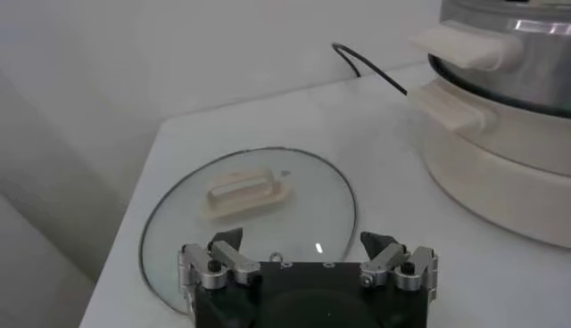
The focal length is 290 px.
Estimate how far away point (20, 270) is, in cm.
54.3
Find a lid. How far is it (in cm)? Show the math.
Pixel: (272, 192)
Endpoints: (139, 255), (349, 186)
Apparent size = sqrt((349 - 139)^2 + (255 - 186)^2) = 221 px
Actual size ≈ 28.2 cm
Distance = focal length * actual size / apparent size = 290 * 28.2 / 221 = 37.0 cm
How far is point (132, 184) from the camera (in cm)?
73.9
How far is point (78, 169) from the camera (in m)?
0.69
